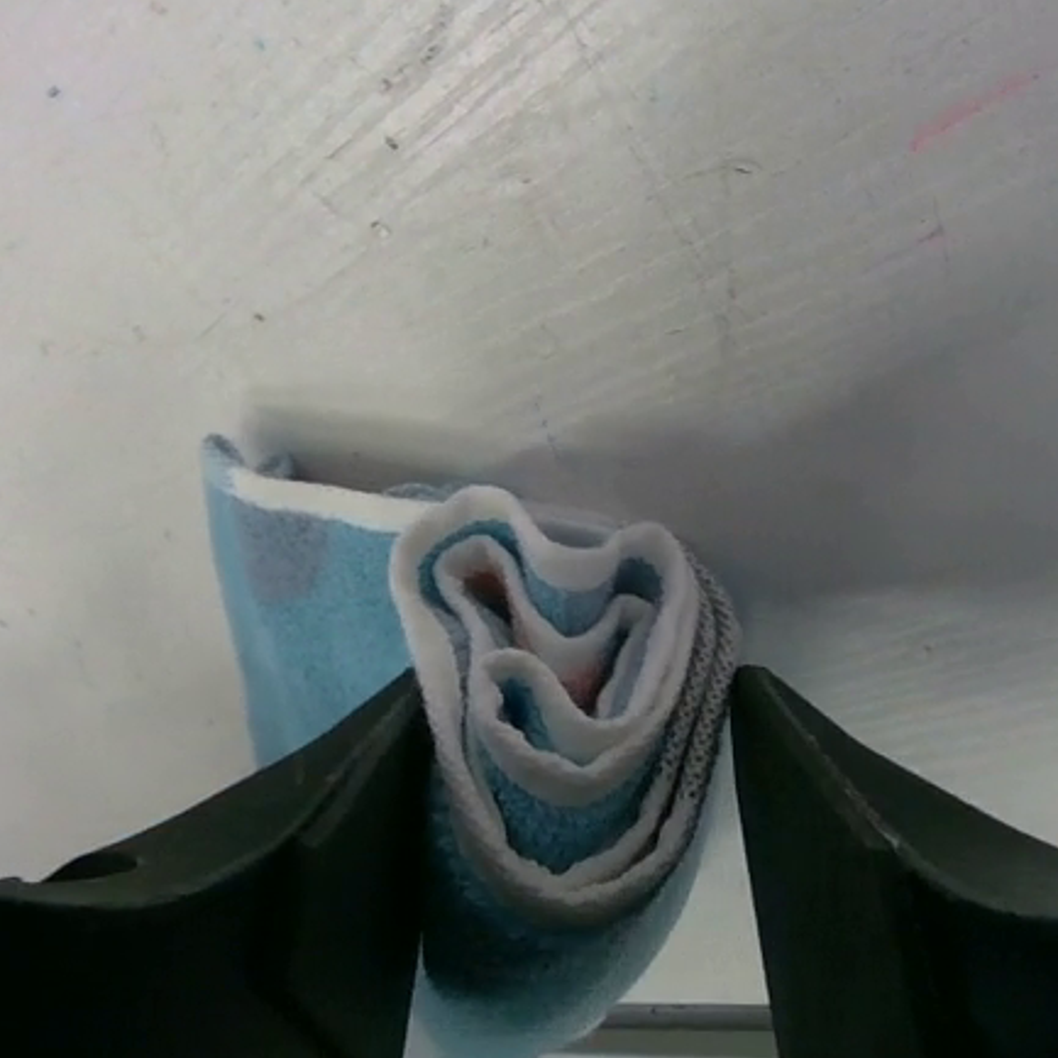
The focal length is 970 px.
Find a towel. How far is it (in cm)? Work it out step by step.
Position in the image: (568, 643)
Edges: (455, 493), (568, 1041)
Apparent size = sqrt((568 - 455)^2 + (1041 - 493)^2) = 560 px
True size ≈ 8.5 cm
Distance from the camera = focal length * true size / apparent size = 970 * 8.5 / 560 = 14.7 cm
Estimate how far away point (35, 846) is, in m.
0.39
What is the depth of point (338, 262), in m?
0.16
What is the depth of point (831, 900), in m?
0.09
